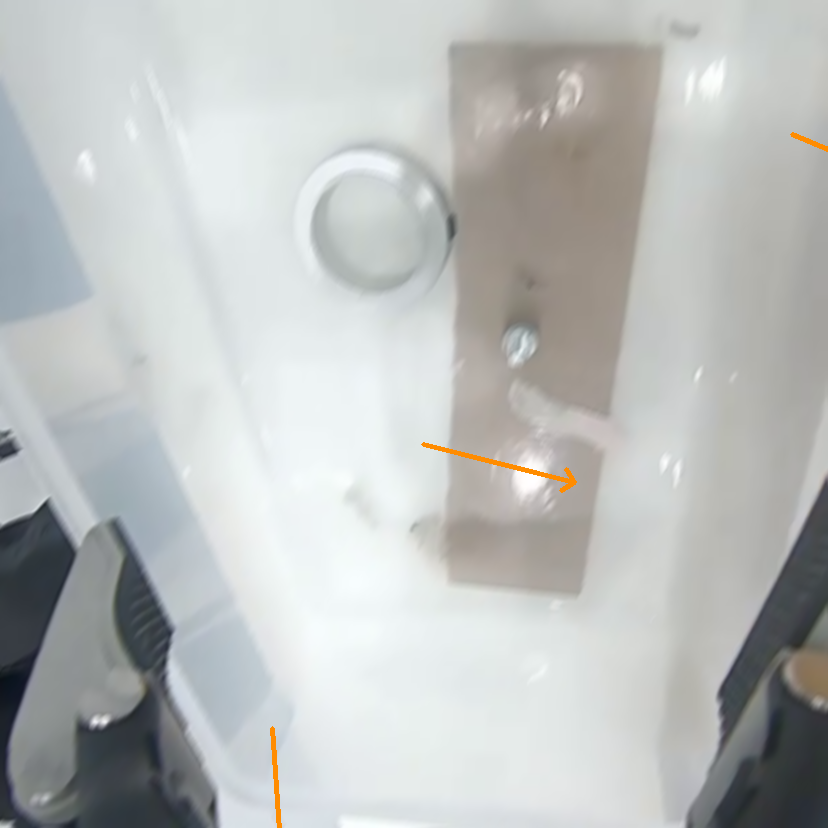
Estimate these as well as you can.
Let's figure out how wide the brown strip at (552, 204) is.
5.8 cm
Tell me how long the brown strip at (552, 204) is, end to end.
21.4 cm
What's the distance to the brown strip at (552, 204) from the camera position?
20.7 cm
